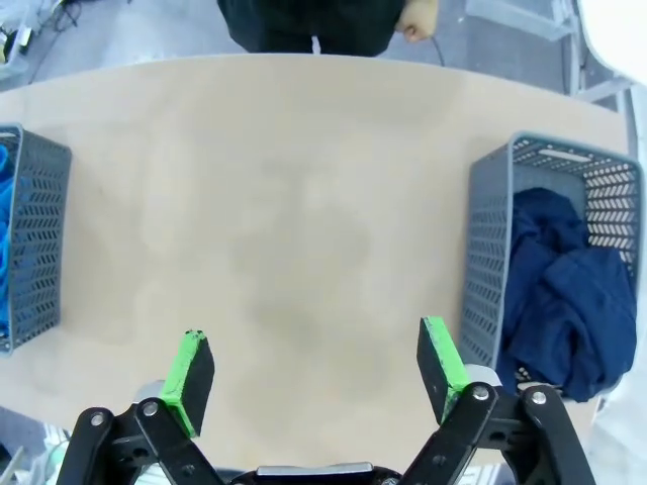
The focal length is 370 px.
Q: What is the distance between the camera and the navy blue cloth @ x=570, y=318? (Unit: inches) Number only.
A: 11.3
